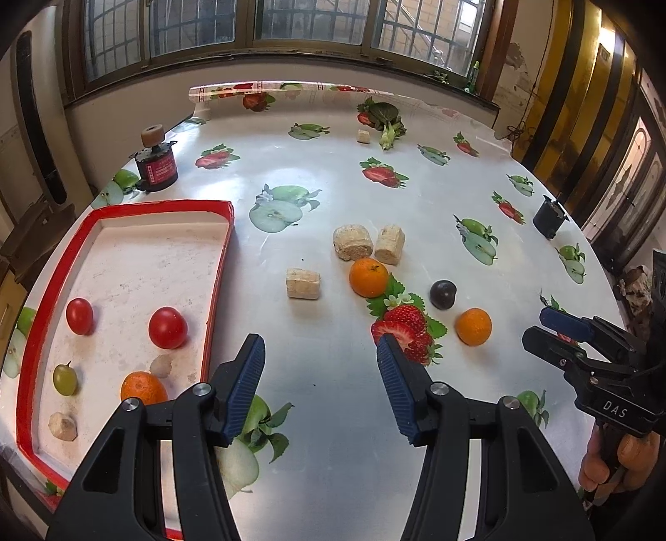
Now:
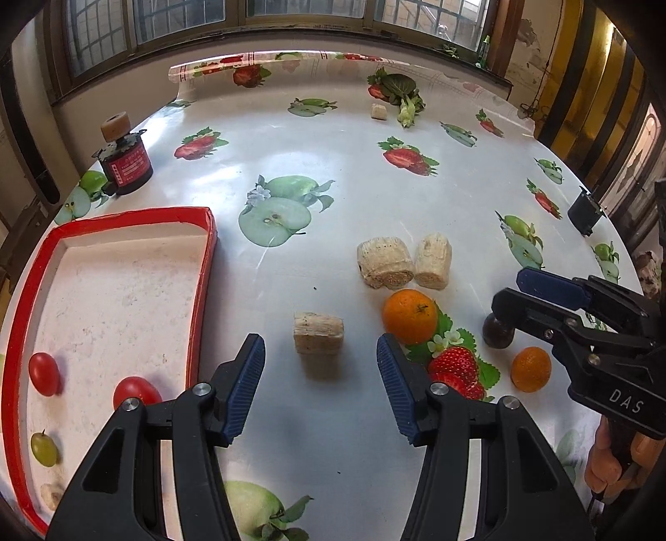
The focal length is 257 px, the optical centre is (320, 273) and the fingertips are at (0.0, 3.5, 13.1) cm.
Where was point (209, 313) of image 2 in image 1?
[226, 273]
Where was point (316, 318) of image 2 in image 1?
[302, 271]
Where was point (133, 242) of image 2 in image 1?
[165, 225]
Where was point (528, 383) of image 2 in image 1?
[472, 339]
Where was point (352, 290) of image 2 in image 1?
[329, 261]
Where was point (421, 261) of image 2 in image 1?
[379, 242]
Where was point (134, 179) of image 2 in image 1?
[163, 180]
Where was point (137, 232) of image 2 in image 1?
[171, 217]
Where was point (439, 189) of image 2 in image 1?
[405, 198]
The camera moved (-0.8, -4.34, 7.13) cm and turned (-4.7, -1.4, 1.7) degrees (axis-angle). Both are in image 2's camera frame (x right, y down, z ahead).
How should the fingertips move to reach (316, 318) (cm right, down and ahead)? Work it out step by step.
Match in image 1: (302, 271)
Lens distortion: small
Corrected for the turn = (302, 271) rotated by (4.7, 1.4, -1.7) degrees = (308, 250)
Shift in y = 250 - 318 = -68 px
Pixels from centre = 250 - 273 = -23 px
Depth = (focal length * move down - pixels from centre * move ahead) / shift = (257 * (-4.34) - (-23) * 7.13) / (-68) = (-1115.38 - (-163.99)) / (-68) = -951.39 / (-68) = 14.0 cm
Right of the camera = (x - centre x) * depth / focal length = (316 - 320) * 14.0 / 257 = -0.2 cm
Down from the camera = (y - centre y) * depth / focal length = (318 - 273) * 14.0 / 257 = 2.5 cm
Offset = (right, down, depth) - fingertips = (-0.2, 2.5, 14.0) - (0.0, 3.5, 13.1) = (-0.2, -1.0, 0.9) cm
Is that point where the fingertips would close? maybe
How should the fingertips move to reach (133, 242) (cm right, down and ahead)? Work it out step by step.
Match in image 1: (165, 225)
Lens distortion: too large to triangulate
Depth by eye: about 18.1 cm
Right of the camera: about -16.4 cm
Down from the camera: about -2.7 cm
Offset = (right, down, depth) - fingertips = (-16.4, -2.7, 18.1) - (0.0, 3.5, 13.1) = (-16.4, -6.2, 5.0) cm
Is that point where the fingertips would close? no
